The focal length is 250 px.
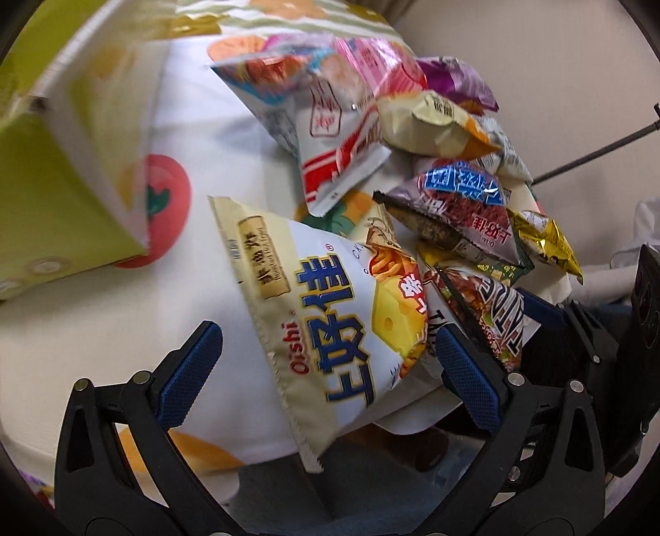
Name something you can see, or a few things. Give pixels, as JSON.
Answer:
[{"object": "bed", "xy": [83, 330]}, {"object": "white cheese-snack bag", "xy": [330, 313]}]

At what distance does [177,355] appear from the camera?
0.077 m

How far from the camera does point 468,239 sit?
14.7cm

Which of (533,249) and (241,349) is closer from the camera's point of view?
(241,349)

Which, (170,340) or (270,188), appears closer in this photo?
(170,340)

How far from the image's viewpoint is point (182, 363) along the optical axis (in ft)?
0.244

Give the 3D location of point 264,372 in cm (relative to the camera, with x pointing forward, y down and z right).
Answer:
(13.7, 7.1, -3.9)

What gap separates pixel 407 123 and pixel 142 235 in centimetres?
20.0

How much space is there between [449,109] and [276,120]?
132 millimetres

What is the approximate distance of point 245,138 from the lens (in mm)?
182

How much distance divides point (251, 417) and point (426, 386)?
0.118m

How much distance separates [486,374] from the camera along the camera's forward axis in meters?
0.068

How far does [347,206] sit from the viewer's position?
184mm

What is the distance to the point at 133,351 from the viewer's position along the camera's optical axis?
0.110 m

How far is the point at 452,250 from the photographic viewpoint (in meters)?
0.159

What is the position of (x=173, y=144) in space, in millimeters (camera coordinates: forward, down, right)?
(152, -82, -117)

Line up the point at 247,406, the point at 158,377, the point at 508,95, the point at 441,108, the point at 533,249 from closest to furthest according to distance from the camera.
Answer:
1. the point at 158,377
2. the point at 247,406
3. the point at 441,108
4. the point at 533,249
5. the point at 508,95

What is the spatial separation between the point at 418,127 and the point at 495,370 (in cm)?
16.9
